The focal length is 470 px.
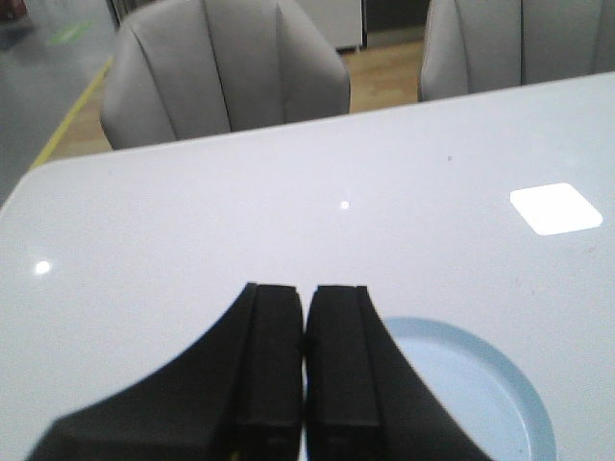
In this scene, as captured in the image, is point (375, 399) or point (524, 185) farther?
point (524, 185)

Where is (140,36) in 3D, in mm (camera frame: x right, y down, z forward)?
(-333, -344, 943)

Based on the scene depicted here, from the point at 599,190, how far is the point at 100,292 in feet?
1.894

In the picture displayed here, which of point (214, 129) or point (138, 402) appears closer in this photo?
point (138, 402)

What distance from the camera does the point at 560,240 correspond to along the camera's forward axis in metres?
0.497

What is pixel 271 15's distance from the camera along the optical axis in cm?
98.0

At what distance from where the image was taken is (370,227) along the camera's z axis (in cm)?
55.0

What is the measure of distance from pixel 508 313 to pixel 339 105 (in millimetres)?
640

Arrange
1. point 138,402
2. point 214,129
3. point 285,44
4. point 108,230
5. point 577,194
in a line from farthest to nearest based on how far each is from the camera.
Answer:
1. point 214,129
2. point 285,44
3. point 108,230
4. point 577,194
5. point 138,402

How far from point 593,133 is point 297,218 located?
0.431m

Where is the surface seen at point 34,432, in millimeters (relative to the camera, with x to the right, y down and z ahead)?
(-224, 183, 388)

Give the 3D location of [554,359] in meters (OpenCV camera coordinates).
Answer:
(0.201, 0.123, 0.387)

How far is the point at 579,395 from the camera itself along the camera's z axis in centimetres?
36.0

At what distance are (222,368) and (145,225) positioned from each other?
1.840 feet

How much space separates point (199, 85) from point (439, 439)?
1019 mm

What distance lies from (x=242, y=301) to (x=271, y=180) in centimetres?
55.7

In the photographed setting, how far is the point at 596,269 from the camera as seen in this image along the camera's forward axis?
1.507ft

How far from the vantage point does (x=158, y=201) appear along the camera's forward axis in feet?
2.126

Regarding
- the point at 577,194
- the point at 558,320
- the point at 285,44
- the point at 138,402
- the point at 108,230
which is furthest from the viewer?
the point at 285,44

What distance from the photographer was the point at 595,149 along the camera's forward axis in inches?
24.67

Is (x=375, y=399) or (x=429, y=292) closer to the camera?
(x=375, y=399)

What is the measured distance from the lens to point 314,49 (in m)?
0.957

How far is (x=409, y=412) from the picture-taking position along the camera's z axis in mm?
73
